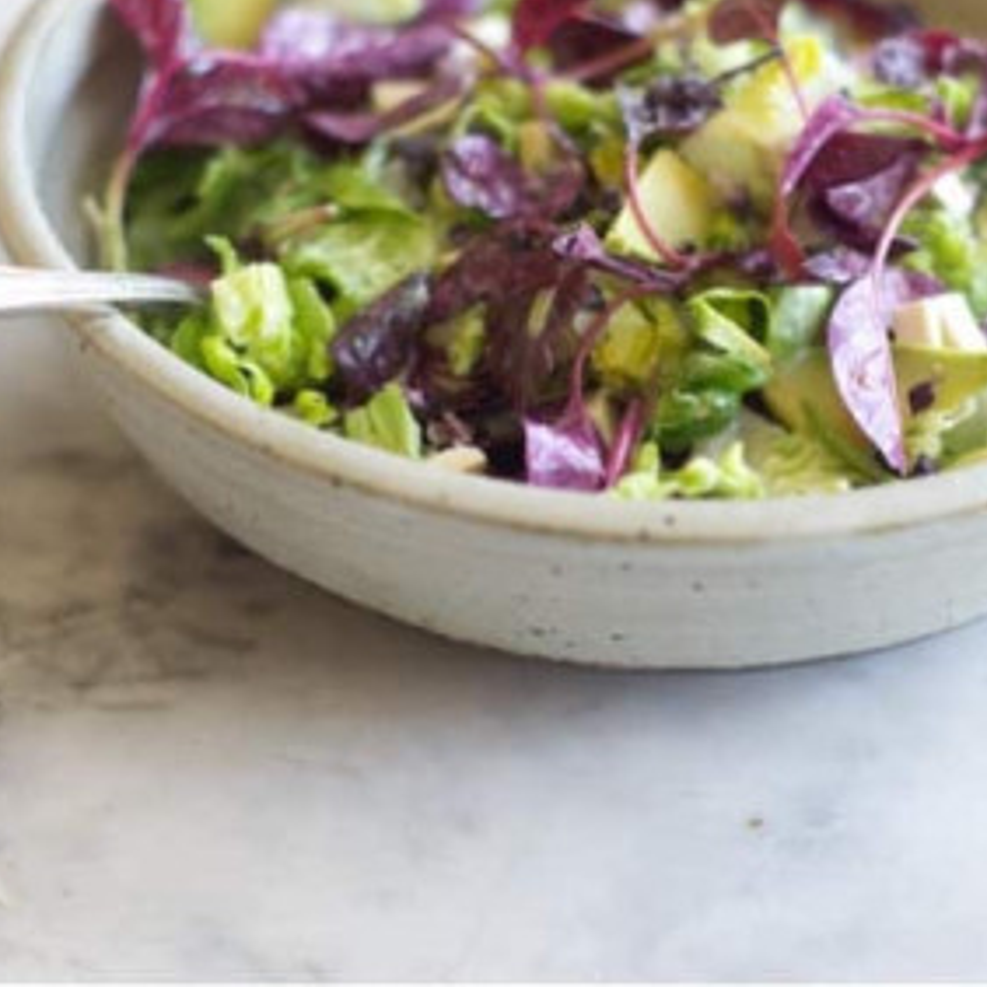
Guess how far the red-purple leaf at (866, 369) is from the lens.
a: 281 millimetres
b: 576 millimetres
Answer: b: 576 millimetres
